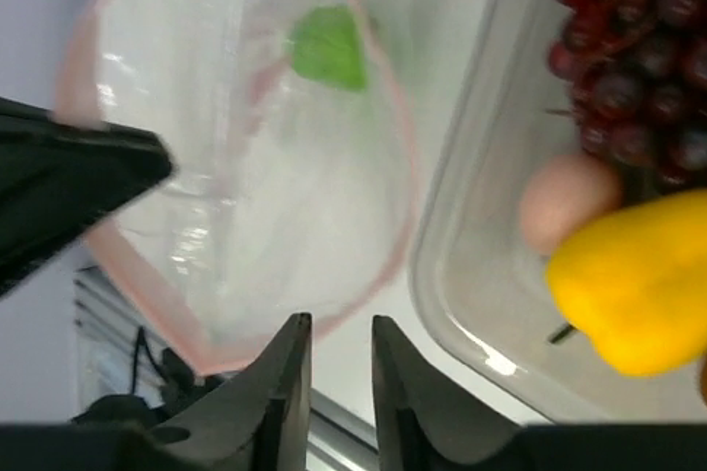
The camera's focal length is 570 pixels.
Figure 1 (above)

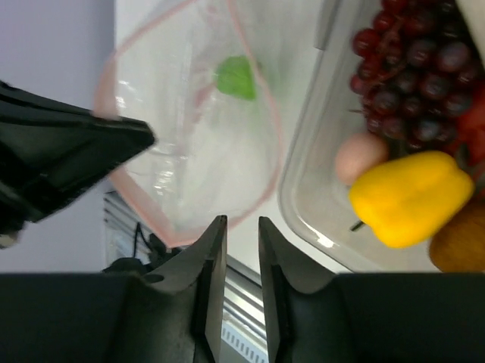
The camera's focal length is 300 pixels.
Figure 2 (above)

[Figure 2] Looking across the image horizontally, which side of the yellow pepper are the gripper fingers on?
Left.

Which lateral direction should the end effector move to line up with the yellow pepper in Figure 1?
Right.

